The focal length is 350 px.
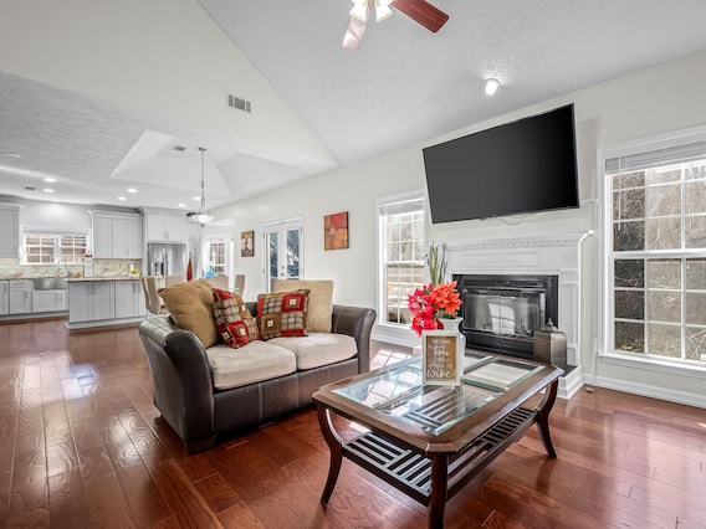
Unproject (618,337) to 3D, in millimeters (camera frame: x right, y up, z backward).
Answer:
(2327, -637, -2963)

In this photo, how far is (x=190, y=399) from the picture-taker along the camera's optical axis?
6.68 feet

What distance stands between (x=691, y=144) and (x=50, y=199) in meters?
10.6

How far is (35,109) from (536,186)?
4.75 metres

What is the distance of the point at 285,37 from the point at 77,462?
3887 millimetres

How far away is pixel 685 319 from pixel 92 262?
10.7m

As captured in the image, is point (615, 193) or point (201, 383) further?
point (615, 193)

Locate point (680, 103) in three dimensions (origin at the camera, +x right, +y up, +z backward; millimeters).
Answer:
(2527, 1239, -2586)

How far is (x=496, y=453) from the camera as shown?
157 cm

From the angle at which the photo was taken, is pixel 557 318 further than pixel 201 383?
Yes

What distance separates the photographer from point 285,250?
21.9 feet

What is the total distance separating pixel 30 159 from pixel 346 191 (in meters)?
4.31

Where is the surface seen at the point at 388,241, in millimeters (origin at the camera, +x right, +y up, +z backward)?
(505, 319, -4857)

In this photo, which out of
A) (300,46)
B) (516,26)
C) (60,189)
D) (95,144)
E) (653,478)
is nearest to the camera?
(653,478)

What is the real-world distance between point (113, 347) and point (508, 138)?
217 inches

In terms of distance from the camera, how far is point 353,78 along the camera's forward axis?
3.74 meters

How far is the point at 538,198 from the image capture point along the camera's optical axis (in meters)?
3.12

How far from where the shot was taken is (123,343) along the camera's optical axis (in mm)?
5172

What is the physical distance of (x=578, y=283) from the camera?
10.0 ft

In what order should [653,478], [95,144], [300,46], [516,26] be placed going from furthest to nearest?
[95,144], [300,46], [516,26], [653,478]

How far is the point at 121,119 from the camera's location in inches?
143

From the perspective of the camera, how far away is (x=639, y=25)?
2.46 m

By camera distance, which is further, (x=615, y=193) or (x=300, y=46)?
(x=300, y=46)
